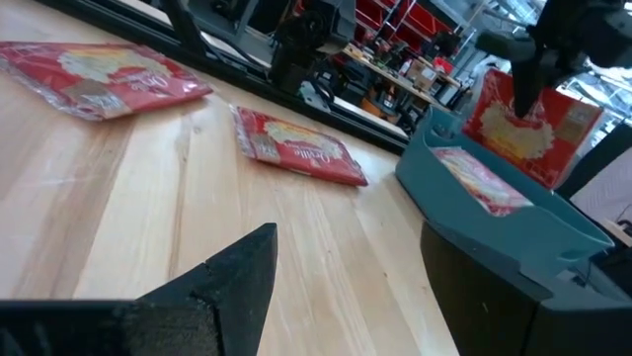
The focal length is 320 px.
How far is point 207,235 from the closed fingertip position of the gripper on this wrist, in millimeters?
146

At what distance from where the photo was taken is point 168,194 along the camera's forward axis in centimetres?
23.3

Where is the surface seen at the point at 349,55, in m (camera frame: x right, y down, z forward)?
(0.274, -1.069, 2.770)

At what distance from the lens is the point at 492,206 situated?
1.225ft

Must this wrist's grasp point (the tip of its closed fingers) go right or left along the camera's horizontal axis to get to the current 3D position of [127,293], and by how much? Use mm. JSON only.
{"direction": "left", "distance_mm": 110}

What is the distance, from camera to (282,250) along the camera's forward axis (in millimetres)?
252

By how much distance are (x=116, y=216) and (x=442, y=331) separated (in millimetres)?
274

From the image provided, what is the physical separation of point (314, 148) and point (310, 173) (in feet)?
0.150

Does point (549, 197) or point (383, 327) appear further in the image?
point (549, 197)

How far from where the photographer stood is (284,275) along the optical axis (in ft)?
0.767

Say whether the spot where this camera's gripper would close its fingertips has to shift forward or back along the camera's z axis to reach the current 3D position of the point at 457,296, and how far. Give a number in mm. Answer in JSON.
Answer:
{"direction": "back", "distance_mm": 26}

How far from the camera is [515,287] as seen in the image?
6.2 cm

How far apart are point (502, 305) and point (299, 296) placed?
6.99 inches

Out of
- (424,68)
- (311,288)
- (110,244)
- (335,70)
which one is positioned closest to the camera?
(110,244)

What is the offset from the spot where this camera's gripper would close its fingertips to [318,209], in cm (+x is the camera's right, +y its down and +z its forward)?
(-1.0, 1.2, 21.5)

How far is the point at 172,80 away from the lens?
337 mm

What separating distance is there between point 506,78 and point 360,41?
305.7cm

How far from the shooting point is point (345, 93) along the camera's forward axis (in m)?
2.824

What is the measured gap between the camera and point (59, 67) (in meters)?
0.255

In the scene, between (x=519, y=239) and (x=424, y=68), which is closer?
(x=519, y=239)

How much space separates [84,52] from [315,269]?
0.283 metres

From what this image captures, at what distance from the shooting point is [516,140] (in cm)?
42.5

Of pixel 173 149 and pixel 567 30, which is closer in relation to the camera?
pixel 173 149

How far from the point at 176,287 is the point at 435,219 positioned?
16.45 inches

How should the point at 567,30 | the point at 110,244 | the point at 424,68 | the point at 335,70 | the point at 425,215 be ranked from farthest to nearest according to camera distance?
the point at 424,68
the point at 335,70
the point at 425,215
the point at 567,30
the point at 110,244

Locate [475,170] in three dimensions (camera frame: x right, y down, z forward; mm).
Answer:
(220, -12, 444)

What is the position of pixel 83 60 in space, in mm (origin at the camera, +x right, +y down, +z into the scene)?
(-205, -104, 278)
